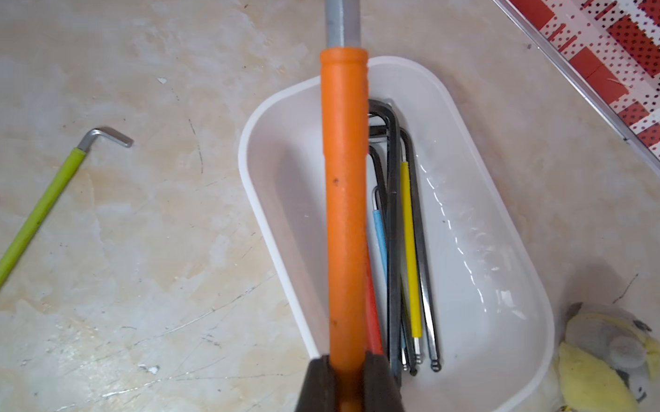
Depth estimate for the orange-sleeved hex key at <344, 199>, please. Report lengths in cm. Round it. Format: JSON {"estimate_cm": 8}
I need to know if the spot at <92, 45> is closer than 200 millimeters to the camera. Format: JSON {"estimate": false}
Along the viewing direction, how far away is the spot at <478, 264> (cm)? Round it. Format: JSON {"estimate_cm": 27}
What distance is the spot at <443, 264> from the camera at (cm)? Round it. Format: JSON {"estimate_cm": 29}
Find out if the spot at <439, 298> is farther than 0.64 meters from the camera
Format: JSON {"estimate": false}
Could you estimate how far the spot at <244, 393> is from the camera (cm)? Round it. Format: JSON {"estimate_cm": 25}
